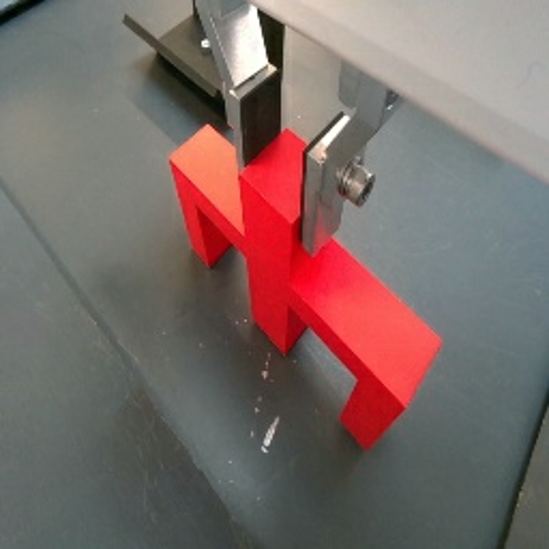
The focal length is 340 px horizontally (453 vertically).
How far apart, point to point, are the spot at column 136, row 194 and the spot at column 269, row 324?
A: 9.4 centimeters
B: 14.1 centimeters
-> B
Depth to the spot at column 54, row 324, please.
A: 19.8 centimeters
B: 46.4 centimeters
C: 30.3 centimeters
D: 12.9 centimeters
-> A
Say the depth of the spot at column 282, row 404.
A: 12.8 centimeters
B: 20.6 centimeters
C: 33.0 centimeters
D: 52.9 centimeters
-> B
Is the spot at column 189, row 209 nearer the camera than the spot at column 136, row 194, or is it the reverse?
A: the spot at column 136, row 194
B: the spot at column 189, row 209
-> B
So how far is the spot at column 54, row 324 from the spot at column 331, row 256?
A: 27.0 centimeters
B: 16.4 centimeters
-> B
Which is farther out, the spot at column 331, row 256 or the spot at column 269, row 324?
A: the spot at column 331, row 256
B: the spot at column 269, row 324
-> B
How far off is the spot at column 189, row 209 from the spot at column 13, row 408?
A: 7.8 centimeters
B: 12.4 centimeters
-> B
